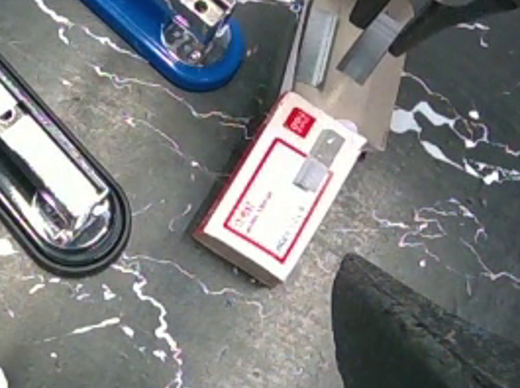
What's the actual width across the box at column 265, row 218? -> 1.5 inches.
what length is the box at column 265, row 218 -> 2.7 inches.
